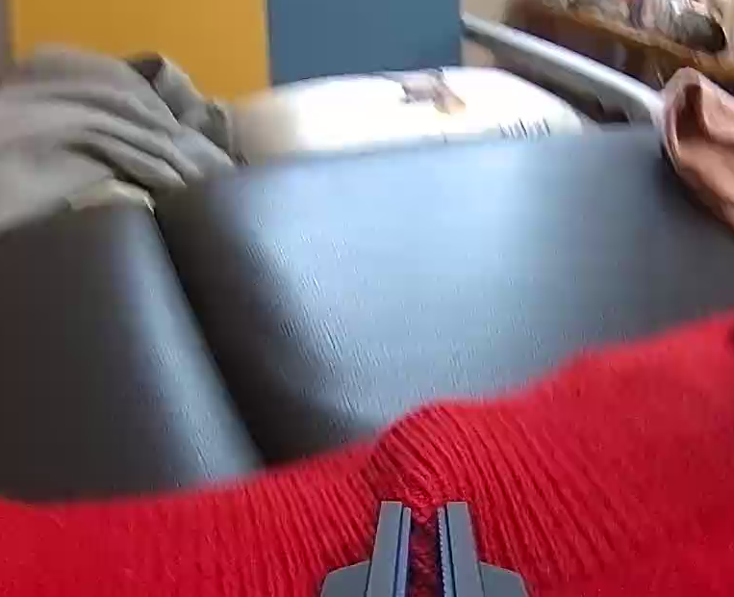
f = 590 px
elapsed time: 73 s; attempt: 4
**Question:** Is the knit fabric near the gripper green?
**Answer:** No, it's red.

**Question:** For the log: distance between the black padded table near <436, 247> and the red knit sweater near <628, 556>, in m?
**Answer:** About 0.228 m.

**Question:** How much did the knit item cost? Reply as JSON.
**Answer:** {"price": null, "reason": "can't tell from the photo"}

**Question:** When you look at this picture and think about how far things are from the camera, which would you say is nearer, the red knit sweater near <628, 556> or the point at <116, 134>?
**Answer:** The red knit sweater near <628, 556>.

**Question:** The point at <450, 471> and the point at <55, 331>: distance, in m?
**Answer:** About 0.215 m.

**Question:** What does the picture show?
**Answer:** A gripper is at a red ribbed knit fabric lying on a dark padded surface, with grey cloth and a white printed item behind it.

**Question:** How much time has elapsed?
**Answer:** 73 seconds have elapsed.

